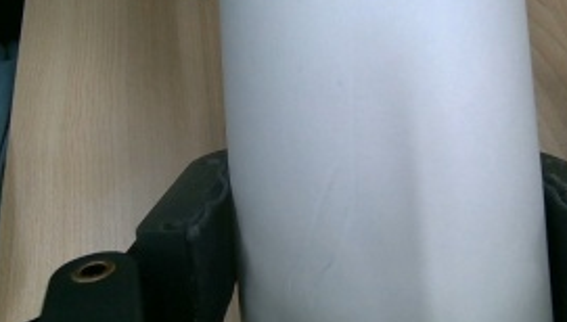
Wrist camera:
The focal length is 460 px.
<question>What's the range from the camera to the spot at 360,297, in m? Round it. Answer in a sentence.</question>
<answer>Looking through the camera, the spot at 360,297 is about 0.07m away.</answer>
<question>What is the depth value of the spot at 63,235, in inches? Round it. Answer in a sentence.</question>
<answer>The spot at 63,235 has a depth from the camera of 7in.</answer>
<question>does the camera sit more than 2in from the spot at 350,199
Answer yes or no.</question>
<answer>Yes</answer>
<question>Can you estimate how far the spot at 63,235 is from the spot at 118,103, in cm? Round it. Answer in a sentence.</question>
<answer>The segment joining the spot at 118,103 and the spot at 63,235 has a length of 6cm.</answer>
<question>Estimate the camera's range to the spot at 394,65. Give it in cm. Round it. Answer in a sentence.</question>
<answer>The distance from the camera to the spot at 394,65 is 7cm.</answer>
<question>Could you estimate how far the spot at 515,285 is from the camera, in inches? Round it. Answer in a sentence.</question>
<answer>From the lens, the spot at 515,285 is about 3in away.</answer>
